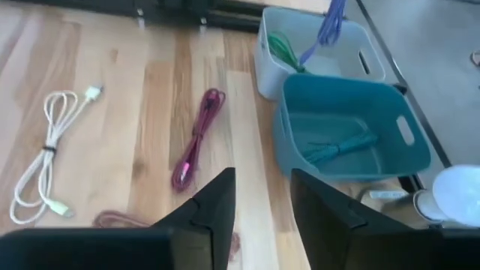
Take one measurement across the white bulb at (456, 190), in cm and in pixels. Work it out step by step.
True size ~ 5.3 cm
Edge pixels: (456, 166), (456, 220)
Size in the image = 220 - 166 = 54 px
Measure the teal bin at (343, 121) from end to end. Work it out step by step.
True size ~ 20.7 cm
Edge pixels: (274, 123), (423, 136)
Size in the image = sqrt((423 - 274)**2 + (136 - 123)**2) = 150 px
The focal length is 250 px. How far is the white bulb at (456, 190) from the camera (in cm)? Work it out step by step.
Distance from the camera = focal length * true size / size in the image = 250 * 5.3 / 54 = 24.5 cm
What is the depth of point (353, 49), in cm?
45.0
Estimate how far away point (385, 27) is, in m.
2.393
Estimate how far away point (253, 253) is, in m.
0.287
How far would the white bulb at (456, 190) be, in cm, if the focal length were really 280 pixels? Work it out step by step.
Distance from the camera = focal length * true size / size in the image = 280 * 5.3 / 54 = 27.5 cm
